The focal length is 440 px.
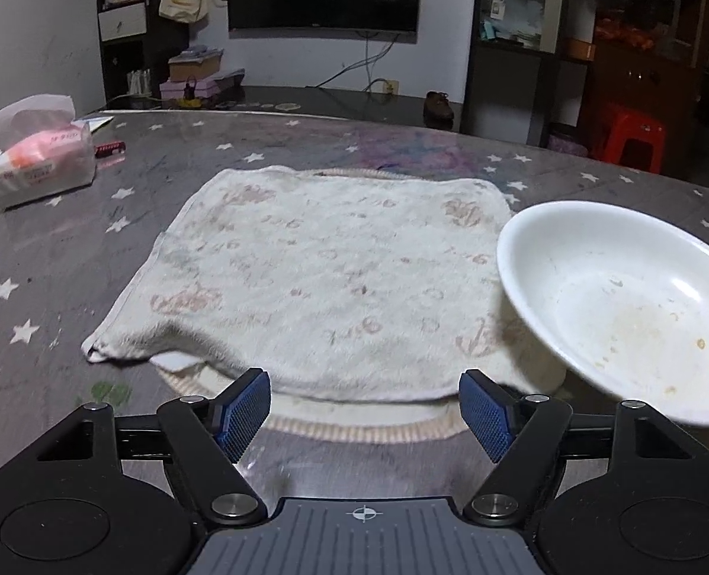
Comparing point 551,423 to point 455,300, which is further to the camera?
point 455,300

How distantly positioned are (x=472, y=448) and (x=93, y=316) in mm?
242

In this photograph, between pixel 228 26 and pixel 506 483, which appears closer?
pixel 506 483

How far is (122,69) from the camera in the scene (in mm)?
2080

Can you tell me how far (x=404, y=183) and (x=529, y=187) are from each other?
0.140 m

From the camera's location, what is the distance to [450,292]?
29.5 centimetres

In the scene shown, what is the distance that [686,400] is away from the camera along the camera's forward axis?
8.01 inches

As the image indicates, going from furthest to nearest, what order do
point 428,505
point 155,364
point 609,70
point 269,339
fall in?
point 609,70, point 269,339, point 155,364, point 428,505

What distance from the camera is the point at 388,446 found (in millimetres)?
197

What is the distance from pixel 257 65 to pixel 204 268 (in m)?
2.321

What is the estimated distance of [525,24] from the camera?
155.3cm

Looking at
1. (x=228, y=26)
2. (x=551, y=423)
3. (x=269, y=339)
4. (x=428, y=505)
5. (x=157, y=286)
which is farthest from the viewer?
(x=228, y=26)

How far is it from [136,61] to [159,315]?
8.184 feet

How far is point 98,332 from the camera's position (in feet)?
0.777

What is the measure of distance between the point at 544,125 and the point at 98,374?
6.877 ft

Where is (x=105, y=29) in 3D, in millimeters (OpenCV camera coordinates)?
(-1389, -1408, 1851)

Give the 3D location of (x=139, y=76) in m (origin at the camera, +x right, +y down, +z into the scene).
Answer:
(-1.228, -1.185, 2.088)

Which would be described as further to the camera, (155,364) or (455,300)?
(455,300)

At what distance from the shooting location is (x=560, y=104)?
1.953 metres

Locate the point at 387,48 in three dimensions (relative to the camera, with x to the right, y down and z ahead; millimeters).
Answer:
(167, -1230, 2045)

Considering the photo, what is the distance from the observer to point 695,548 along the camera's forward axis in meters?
0.040

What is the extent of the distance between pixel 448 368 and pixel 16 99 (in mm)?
2292

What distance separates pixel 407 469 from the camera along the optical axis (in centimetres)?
18.7
